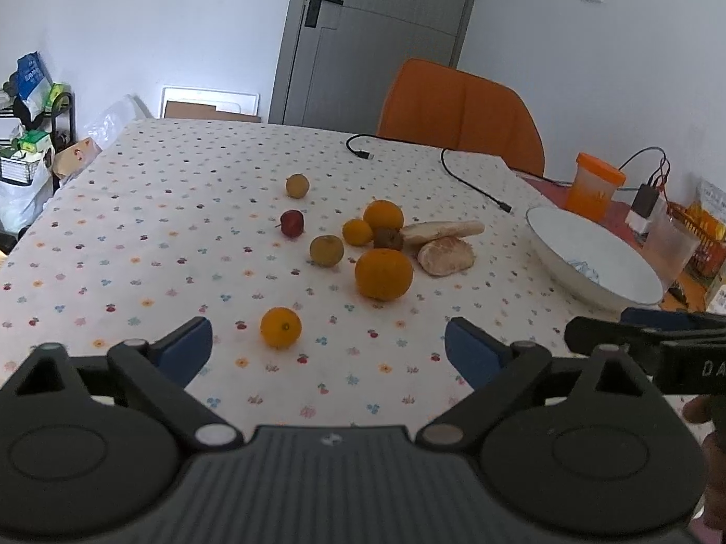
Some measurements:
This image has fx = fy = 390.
Of the small orange at [280, 327] and the yellowish fruit at [381, 271], the narrower object in reality is the small orange.
The white plate at [584, 256] is placed, relative to the small orange at [280, 327], to the right in this shot.
Left/right direction to push the white plate at [584, 256] to the yellowish fruit at [381, 271]: left.
The depth of the white plate at [584, 256] relative to the small orange at [280, 327], from the camera's perspective: farther.
the white plate at [584, 256] is the destination; in depth from the camera, the yellowish fruit at [381, 271] goes farther
